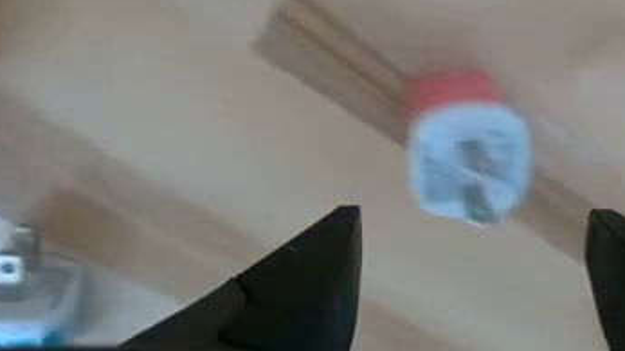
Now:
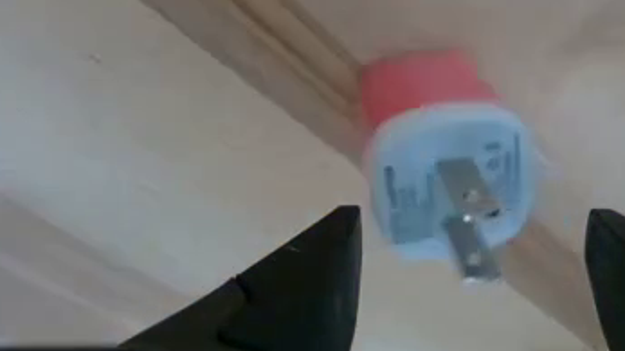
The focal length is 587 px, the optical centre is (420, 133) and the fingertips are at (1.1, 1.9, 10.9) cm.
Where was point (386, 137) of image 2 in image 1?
[419, 130]
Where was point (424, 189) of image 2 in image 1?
[447, 165]
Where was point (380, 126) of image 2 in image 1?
[415, 122]
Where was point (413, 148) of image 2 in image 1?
[438, 137]
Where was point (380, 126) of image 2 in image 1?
[415, 122]
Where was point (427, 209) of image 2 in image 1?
[450, 178]
